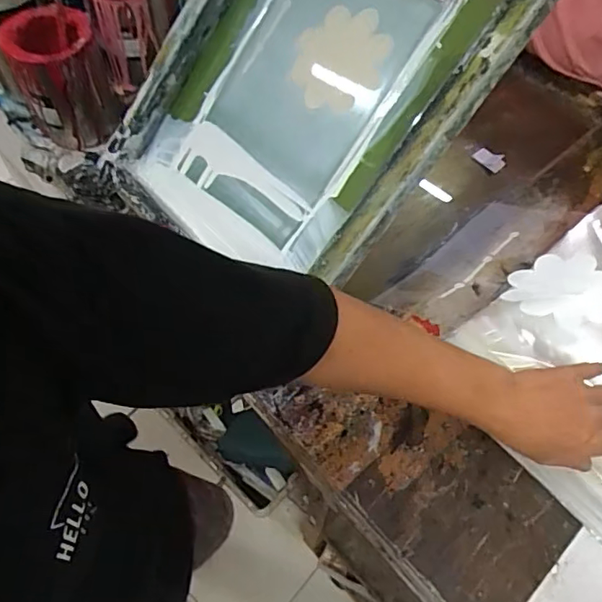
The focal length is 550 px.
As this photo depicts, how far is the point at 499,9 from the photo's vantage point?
1.644ft

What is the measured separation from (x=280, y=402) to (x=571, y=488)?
30.8cm

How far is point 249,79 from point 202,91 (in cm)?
7.2

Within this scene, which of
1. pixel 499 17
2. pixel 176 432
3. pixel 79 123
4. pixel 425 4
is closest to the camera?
pixel 499 17

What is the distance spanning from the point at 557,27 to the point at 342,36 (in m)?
0.41

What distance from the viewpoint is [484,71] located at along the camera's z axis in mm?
502

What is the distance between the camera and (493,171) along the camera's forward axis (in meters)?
0.81

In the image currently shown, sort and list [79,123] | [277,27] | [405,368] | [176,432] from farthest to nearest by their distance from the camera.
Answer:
[176,432]
[79,123]
[277,27]
[405,368]

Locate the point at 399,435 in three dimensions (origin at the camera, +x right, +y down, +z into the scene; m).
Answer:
(0.107, 0.148, 0.598)

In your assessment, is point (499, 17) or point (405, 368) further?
point (499, 17)

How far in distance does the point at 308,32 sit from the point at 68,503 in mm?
569

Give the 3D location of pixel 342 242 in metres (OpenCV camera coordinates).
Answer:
(0.042, -0.059, 0.556)

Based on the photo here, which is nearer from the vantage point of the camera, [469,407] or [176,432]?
[469,407]

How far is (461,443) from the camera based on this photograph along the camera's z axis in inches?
23.07

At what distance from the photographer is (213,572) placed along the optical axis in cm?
132.2

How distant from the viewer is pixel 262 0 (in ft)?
2.21

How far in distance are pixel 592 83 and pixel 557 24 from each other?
13.1 cm

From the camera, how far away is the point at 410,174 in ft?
1.73

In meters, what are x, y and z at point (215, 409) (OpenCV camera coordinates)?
(-0.210, 0.269, 1.360)

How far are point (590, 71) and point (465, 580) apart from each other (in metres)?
0.79

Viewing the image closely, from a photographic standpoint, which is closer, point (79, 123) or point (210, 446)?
point (79, 123)

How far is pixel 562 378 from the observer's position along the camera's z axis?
1.573 feet

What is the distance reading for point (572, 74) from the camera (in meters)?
0.89
